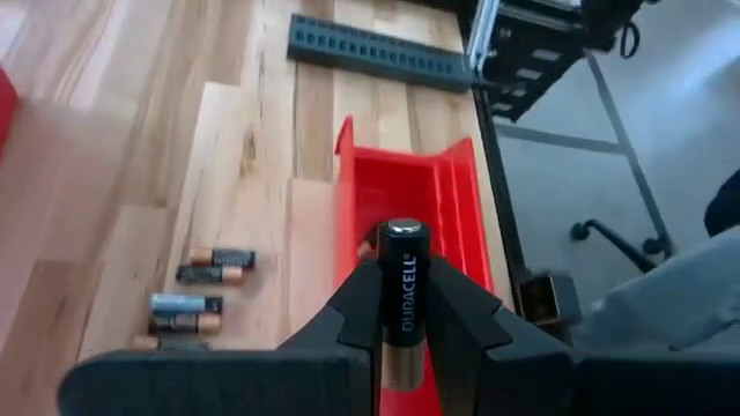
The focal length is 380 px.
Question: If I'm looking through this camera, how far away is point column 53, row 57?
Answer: It's about 34.0 cm away.

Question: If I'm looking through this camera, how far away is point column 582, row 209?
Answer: It's about 156.5 cm away.

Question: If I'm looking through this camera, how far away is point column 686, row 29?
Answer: It's about 253.8 cm away.

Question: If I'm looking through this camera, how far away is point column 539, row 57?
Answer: It's about 59.8 cm away.

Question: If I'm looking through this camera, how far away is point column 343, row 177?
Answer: It's about 29.9 cm away.

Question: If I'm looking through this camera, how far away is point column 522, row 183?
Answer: It's about 154.0 cm away.

